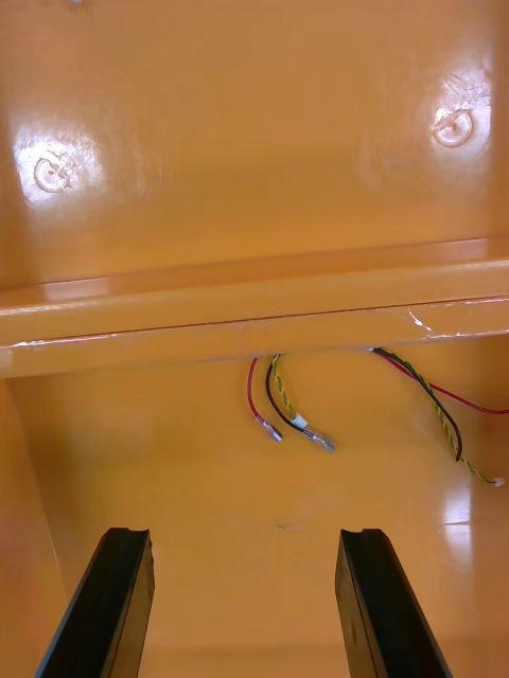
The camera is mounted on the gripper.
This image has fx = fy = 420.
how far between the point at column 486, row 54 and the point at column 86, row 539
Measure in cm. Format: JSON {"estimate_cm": 35.6}
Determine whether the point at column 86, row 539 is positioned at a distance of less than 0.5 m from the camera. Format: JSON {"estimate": true}
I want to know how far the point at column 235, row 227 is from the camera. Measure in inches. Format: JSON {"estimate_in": 8.7}
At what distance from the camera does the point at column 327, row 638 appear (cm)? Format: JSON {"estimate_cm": 28.5}
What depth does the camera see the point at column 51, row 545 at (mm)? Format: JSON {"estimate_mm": 276}
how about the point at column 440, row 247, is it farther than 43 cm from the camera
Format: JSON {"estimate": false}
